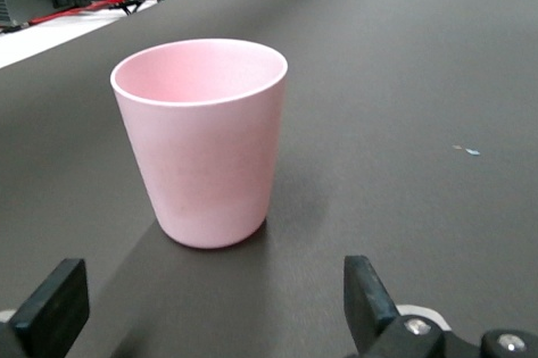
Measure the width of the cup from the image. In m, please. about 0.063 m
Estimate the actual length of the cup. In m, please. about 0.101 m
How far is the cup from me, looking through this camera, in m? about 0.168 m
